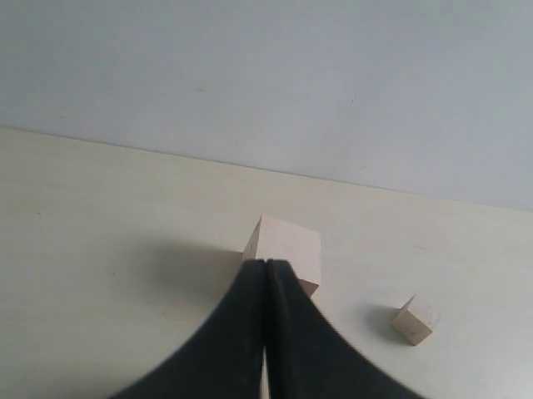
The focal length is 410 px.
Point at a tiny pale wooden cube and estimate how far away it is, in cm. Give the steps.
Position in the image: (415, 322)
Endpoints: (402, 334), (430, 306)
Apparent size = sqrt((430 - 402)^2 + (334 - 306)^2) = 40 px
Physical size ≈ 5.3 cm
Distance = focal length * physical size / apparent size = 410 * 5.3 / 40 = 54.3 cm
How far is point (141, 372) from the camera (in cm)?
40.1
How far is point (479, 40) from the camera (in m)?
0.59
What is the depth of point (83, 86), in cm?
54.7
